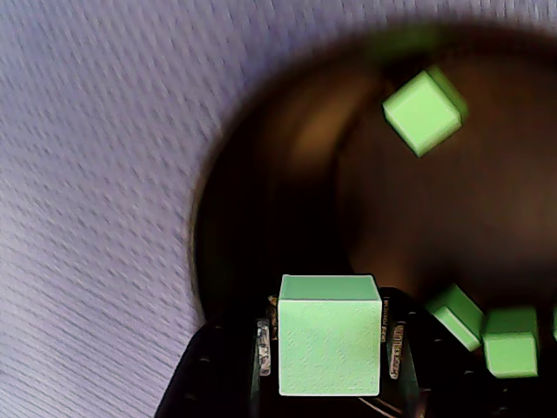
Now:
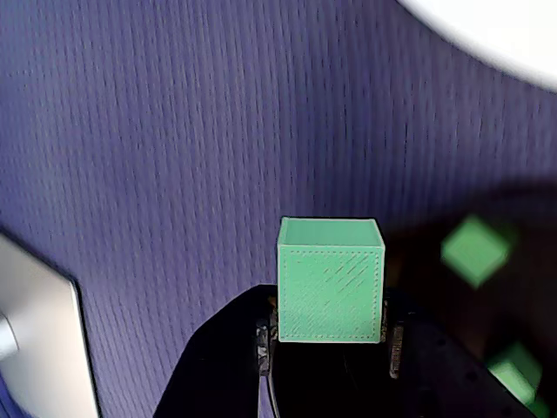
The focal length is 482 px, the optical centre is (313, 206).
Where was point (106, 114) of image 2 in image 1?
out of view
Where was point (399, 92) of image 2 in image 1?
out of view
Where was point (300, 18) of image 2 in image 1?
out of view
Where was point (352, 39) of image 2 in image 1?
out of view
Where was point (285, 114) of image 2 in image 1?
out of view
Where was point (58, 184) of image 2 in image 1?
out of view
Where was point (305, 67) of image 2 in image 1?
out of view
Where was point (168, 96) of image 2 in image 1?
out of view
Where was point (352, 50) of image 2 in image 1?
out of view
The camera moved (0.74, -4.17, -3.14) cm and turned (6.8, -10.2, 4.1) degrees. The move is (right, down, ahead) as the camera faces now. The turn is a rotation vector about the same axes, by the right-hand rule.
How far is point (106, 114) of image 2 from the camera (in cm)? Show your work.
Same point in image 1: out of view, so can't triangulate
Depth ≈ 23.2 cm
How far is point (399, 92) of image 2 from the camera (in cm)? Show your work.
Same point in image 1: out of view, so can't triangulate
Depth ≈ 18.6 cm
